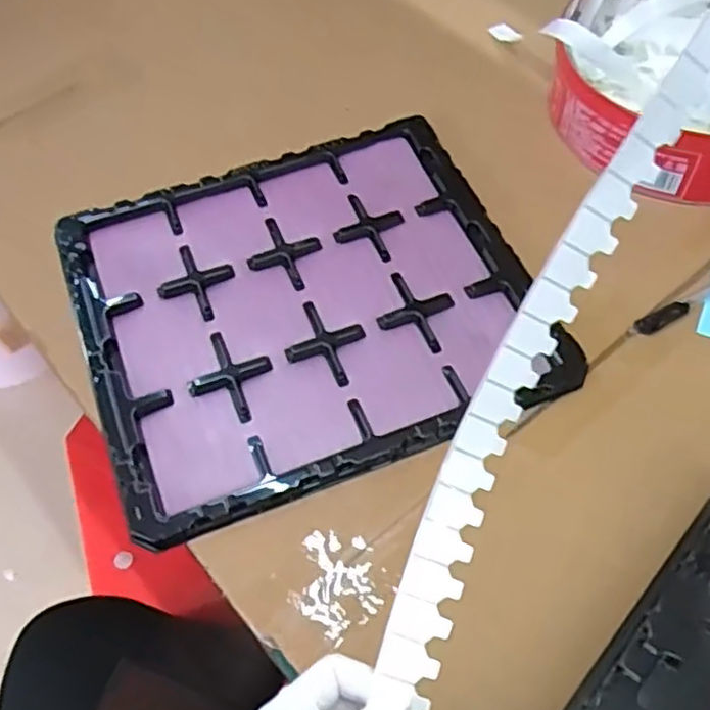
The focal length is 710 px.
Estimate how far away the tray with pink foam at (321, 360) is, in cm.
62.2
